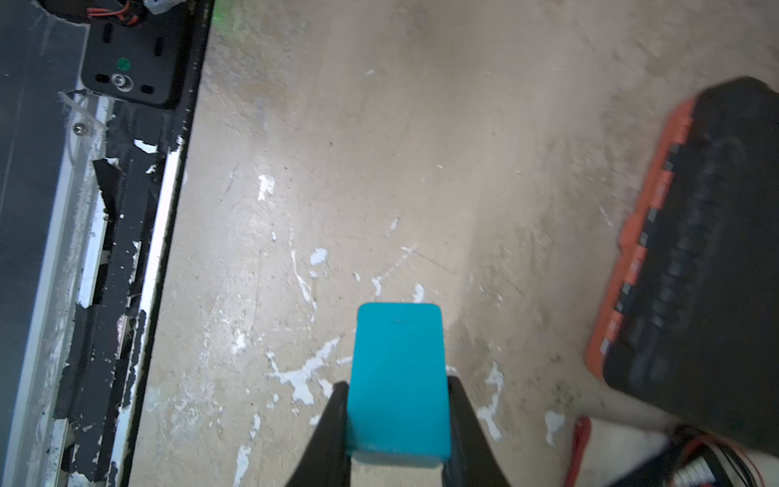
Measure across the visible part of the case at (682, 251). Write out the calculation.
Physical span ~ 26.1 cm
Opposite edges: (682, 104), (682, 420)
Apparent span = 420 - 104 = 316 px
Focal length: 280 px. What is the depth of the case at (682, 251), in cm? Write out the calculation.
Depth = focal length * physical span / apparent span = 280 * 26.1 / 316 = 23.1 cm
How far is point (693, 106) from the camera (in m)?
0.246
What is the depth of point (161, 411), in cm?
24.0
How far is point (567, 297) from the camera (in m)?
0.269
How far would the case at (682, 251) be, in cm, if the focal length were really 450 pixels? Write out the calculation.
Depth = focal length * physical span / apparent span = 450 * 26.1 / 316 = 37.2 cm
